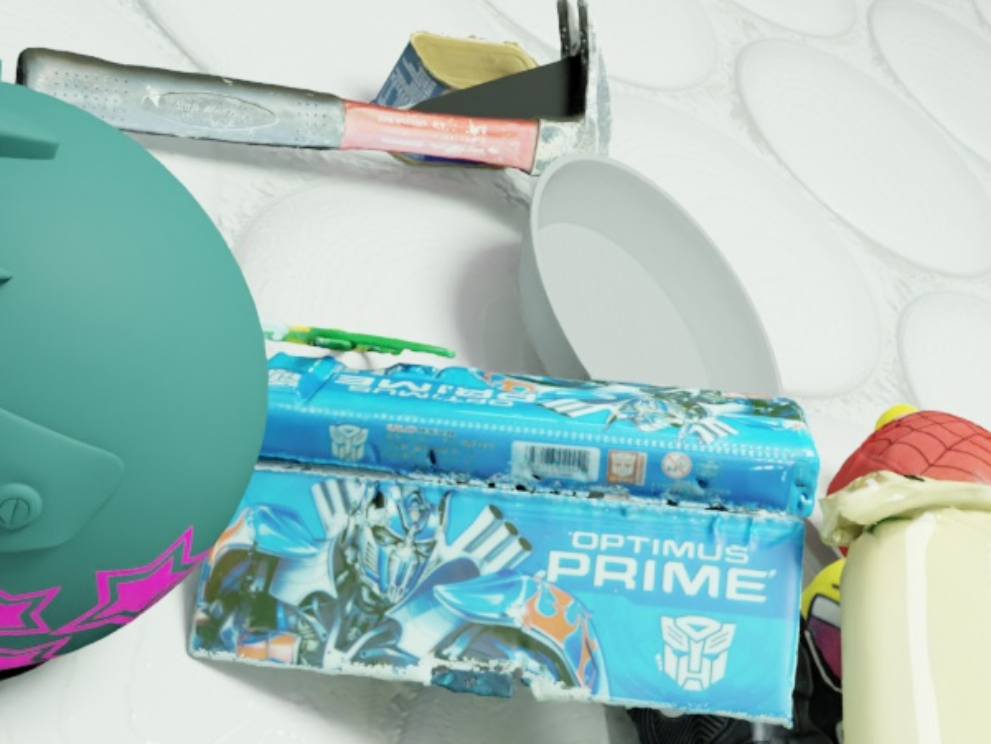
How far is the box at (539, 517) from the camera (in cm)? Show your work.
Edges: (197, 576), (798, 636)
True size: about 24.7 cm
Size in the image = sqrt((798 - 197)^2 + (636 - 576)^2) = 604 px
Focal length: about 1510 px
Depth = focal length * true size / size in the image = 1510 * 24.7 / 604 = 61.8 cm
